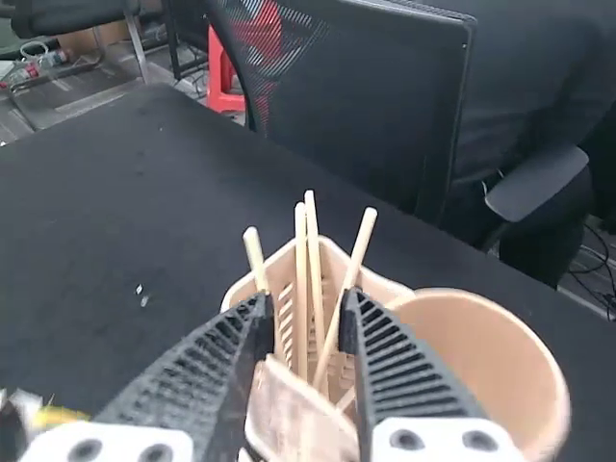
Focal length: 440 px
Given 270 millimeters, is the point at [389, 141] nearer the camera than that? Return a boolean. false
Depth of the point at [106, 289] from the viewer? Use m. roughly 0.40 meters
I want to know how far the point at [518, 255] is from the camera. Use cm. roughly 99 centimeters
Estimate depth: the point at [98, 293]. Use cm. roughly 40 centimeters
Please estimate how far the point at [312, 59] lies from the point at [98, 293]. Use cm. roughly 33 centimeters
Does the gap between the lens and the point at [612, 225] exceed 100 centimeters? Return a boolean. true
